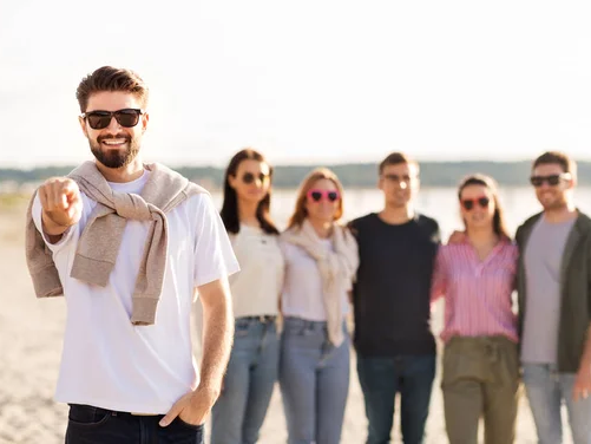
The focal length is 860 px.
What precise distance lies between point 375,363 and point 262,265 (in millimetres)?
909

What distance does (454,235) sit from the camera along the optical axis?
5317 millimetres

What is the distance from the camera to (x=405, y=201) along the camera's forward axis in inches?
210

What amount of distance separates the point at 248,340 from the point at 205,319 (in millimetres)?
2129

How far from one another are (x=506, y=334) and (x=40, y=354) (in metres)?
7.95

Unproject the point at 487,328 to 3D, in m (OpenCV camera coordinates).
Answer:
(1.12, 0.62, 4.98)

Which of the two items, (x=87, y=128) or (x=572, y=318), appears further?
(x=572, y=318)

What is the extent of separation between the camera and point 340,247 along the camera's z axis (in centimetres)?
527

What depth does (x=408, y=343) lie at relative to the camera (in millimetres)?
5150

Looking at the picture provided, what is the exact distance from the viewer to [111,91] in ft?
9.14

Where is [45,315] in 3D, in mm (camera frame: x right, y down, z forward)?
(-4378, 1642, 15110)

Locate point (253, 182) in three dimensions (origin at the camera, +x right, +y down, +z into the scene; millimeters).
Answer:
(-260, -242, 5263)

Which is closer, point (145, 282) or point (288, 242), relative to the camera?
point (145, 282)

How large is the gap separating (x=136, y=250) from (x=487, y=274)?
9.22ft

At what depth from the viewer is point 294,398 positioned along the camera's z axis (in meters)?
5.14

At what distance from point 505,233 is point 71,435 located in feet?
10.5

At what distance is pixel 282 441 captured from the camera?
756 cm

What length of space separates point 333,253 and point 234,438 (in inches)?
49.1

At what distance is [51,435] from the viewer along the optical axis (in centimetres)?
748

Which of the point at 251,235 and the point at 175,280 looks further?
the point at 251,235

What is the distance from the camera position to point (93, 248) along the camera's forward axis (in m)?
2.67
